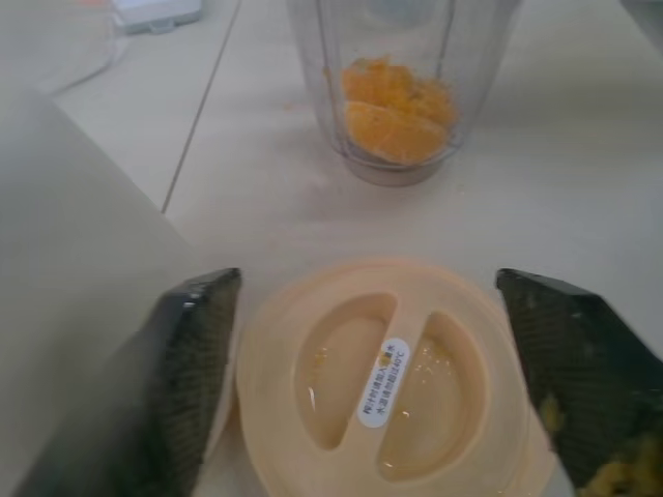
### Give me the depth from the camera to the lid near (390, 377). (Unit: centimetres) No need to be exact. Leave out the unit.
17

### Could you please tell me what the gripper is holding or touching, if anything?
Possibly a round, peach-coloured lid

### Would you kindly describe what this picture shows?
A gripper's dark fingers are on either side of a round, peach-coloured lid with a white label, with a clear container of orange pieces behind it on a white surface.

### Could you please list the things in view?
There is a peach-coloured lid with a white label, a clear container with orange pieces in it, two dark gripper fingers, a white surface and part of a pale object at the top left.

